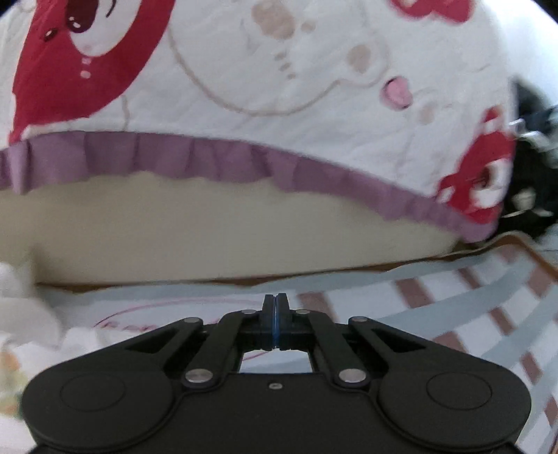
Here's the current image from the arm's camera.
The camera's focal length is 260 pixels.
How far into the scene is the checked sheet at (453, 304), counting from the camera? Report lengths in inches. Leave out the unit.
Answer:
16
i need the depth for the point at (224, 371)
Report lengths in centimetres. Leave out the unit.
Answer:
6
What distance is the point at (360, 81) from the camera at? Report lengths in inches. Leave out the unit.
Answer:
10
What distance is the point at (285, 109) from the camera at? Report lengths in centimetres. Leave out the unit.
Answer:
26
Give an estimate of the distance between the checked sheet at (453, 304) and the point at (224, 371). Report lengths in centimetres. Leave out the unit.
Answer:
48
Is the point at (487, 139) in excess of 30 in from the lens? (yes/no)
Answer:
No
